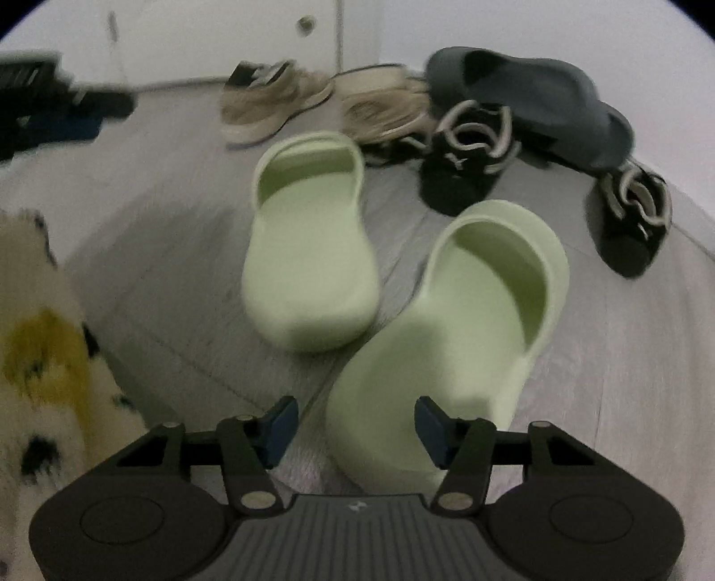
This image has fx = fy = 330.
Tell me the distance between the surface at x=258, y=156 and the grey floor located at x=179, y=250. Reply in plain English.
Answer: The vector from the surface at x=258, y=156 to the grey floor located at x=179, y=250 has a length of 183 millimeters.
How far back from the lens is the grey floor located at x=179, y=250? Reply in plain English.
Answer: The depth of the grey floor located at x=179, y=250 is 287 millimeters.
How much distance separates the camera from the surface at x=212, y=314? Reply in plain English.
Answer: From the lens, the surface at x=212, y=314 is about 243 millimeters away.
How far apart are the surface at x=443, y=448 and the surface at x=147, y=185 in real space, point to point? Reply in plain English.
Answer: distance from the surface at x=443, y=448 to the surface at x=147, y=185 is roughly 489 millimeters
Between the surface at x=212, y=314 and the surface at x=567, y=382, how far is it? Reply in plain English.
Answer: The distance separating the surface at x=567, y=382 and the surface at x=212, y=314 is roughly 271 millimeters.
